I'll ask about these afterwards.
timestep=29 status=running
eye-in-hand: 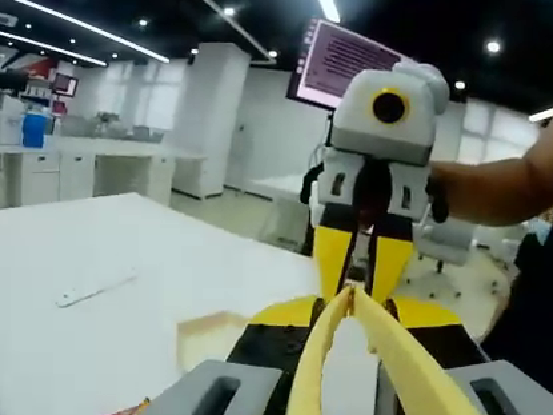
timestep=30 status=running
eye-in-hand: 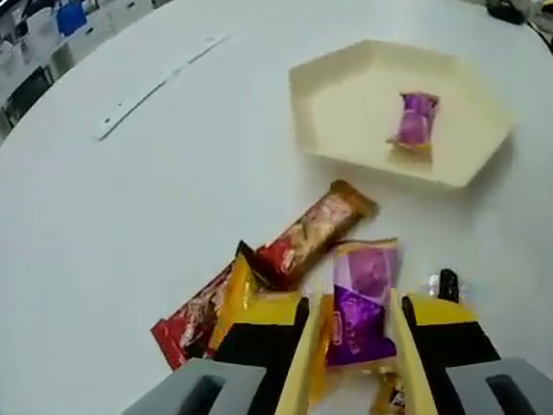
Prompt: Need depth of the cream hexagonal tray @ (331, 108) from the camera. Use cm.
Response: Around 25 cm.

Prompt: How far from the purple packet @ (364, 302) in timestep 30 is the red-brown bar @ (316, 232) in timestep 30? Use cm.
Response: Best guess: 5 cm.

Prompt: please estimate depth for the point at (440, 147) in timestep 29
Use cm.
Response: Looks like 403 cm.

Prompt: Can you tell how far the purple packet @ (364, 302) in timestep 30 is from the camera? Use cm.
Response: I'd say 14 cm.

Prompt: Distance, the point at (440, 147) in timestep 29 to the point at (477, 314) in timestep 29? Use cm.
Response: Estimated: 310 cm.

